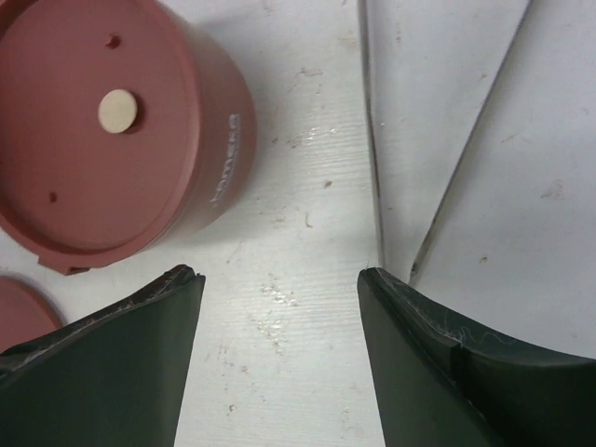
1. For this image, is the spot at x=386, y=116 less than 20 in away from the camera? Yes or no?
Yes.
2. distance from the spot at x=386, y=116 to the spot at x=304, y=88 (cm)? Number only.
5.6
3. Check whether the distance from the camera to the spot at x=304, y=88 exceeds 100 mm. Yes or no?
Yes.
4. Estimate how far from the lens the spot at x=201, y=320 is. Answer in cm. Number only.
30.3
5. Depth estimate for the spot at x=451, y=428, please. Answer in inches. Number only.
2.8
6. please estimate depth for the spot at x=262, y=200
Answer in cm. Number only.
27.9
